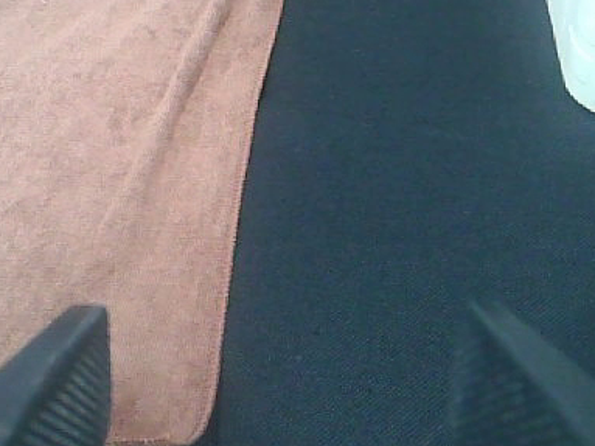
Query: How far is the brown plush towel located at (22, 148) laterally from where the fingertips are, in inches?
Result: left 6.0
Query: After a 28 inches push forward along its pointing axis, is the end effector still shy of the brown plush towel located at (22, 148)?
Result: no
